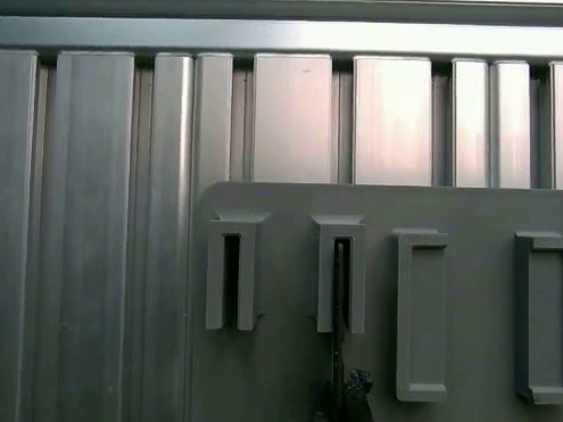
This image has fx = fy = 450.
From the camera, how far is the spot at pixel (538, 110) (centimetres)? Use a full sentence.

Seen from the camera, the spot at pixel (538, 110) lies at a depth of 17.8 cm.

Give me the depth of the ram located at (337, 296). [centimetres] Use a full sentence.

The estimated depth of the ram located at (337, 296) from the camera is 15.2 cm.

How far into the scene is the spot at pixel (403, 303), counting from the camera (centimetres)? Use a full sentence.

From the lens, the spot at pixel (403, 303) is about 15.9 cm away.

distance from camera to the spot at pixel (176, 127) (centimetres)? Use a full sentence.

The spot at pixel (176, 127) is at a depth of 17.7 cm.

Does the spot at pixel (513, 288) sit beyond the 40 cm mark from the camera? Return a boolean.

False

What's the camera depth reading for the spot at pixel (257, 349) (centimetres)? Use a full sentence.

The picture puts the spot at pixel (257, 349) at a depth of 17.1 cm.

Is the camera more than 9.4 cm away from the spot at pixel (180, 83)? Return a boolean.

True

